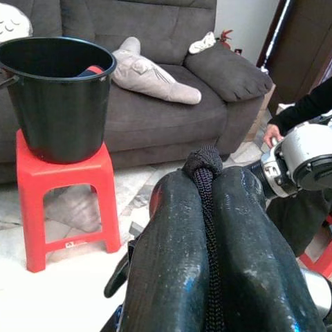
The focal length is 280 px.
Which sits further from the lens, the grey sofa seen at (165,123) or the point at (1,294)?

The grey sofa seen at (165,123), it's more distant.

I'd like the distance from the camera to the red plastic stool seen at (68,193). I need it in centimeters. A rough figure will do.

Estimated at 123 centimeters.

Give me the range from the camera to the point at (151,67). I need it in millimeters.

Roughly 1078 millimeters.

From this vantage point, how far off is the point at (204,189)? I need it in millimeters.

84 millimeters, roughly.

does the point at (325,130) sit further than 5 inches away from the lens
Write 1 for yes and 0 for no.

1

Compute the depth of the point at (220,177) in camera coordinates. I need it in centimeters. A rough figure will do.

About 9 centimeters from the camera.

